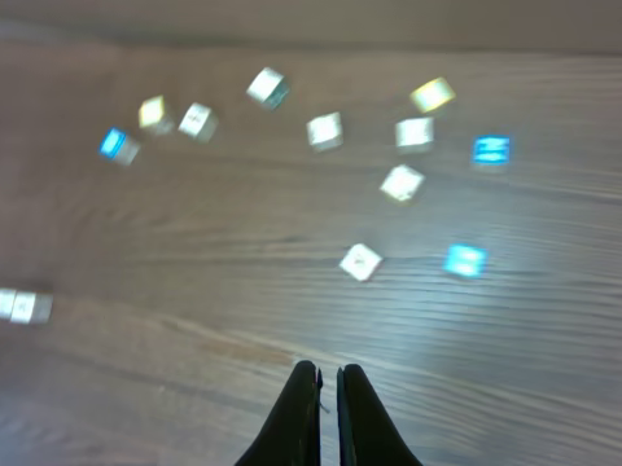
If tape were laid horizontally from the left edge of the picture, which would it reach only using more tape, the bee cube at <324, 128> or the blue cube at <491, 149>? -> The blue cube
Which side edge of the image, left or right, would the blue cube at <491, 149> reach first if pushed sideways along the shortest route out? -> Right
